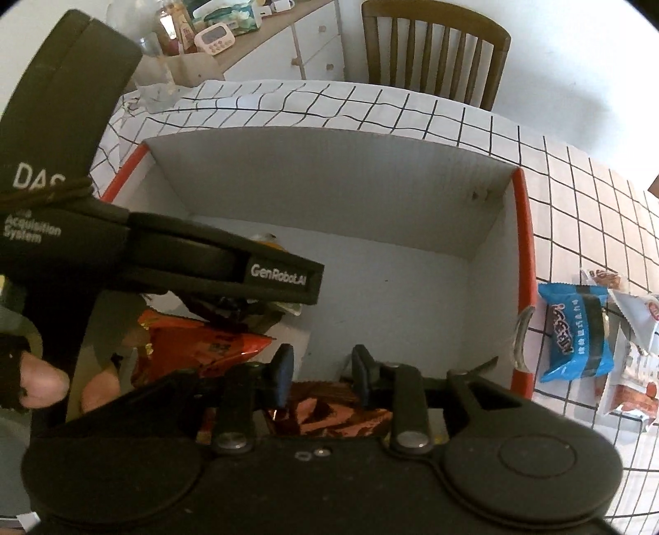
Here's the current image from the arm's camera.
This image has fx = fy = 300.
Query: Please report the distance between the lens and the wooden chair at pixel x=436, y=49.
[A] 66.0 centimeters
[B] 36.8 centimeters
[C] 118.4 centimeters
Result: A
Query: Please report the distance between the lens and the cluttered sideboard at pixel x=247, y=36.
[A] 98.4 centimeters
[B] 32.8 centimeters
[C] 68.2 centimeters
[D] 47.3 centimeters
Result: D
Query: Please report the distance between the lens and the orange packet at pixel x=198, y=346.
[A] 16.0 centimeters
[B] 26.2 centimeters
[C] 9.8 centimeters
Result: A
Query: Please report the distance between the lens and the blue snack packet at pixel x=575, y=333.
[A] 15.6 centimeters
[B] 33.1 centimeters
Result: A
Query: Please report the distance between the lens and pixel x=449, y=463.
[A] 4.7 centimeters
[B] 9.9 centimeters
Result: A
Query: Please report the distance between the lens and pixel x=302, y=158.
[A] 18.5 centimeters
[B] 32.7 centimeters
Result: A
